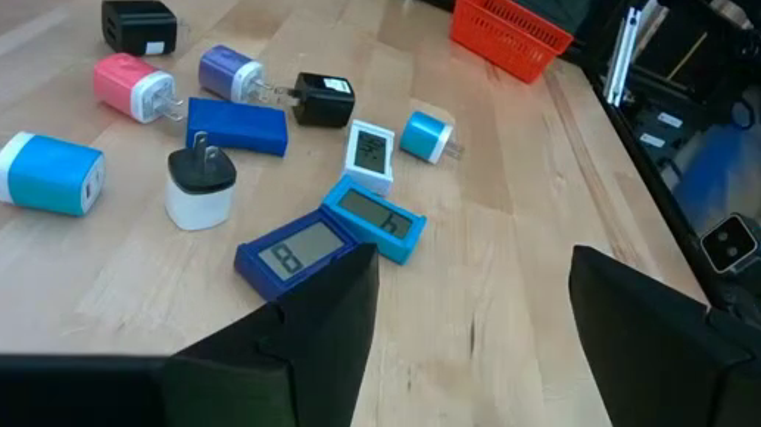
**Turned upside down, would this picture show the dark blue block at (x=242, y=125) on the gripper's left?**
No.

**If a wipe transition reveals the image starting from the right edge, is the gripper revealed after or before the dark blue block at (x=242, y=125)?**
Before.

